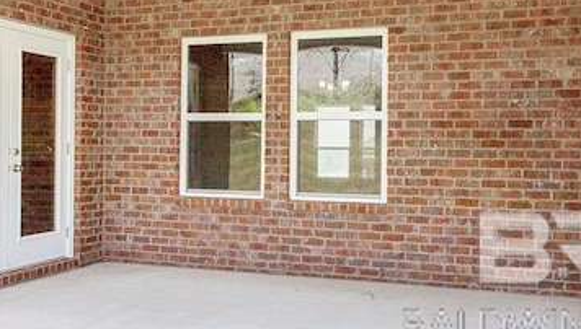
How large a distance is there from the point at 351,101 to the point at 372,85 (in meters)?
0.26

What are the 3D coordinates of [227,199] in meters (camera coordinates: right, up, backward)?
(-0.63, -0.35, -6.71)

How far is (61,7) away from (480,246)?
4.52 metres

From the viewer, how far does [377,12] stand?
613 centimetres

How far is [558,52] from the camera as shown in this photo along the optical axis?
5640 millimetres

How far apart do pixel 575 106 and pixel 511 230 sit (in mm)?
1171

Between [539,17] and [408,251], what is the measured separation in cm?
233

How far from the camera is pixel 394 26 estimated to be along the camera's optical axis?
608 centimetres

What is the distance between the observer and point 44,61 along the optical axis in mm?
6394

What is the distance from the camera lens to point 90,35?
22.7ft

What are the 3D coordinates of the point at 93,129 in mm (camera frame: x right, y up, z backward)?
(-2058, 370, -7005)

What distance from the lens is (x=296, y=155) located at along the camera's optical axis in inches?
258

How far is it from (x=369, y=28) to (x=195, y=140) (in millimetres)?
2138

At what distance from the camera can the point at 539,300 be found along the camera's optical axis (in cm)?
556

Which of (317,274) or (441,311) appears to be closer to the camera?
(441,311)

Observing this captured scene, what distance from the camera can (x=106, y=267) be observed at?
6796 millimetres

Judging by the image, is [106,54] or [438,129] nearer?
[438,129]

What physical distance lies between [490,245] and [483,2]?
2112mm

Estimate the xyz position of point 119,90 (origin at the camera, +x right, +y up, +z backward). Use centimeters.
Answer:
(-181, 79, -709)

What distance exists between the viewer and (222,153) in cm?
683

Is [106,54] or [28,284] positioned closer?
[28,284]
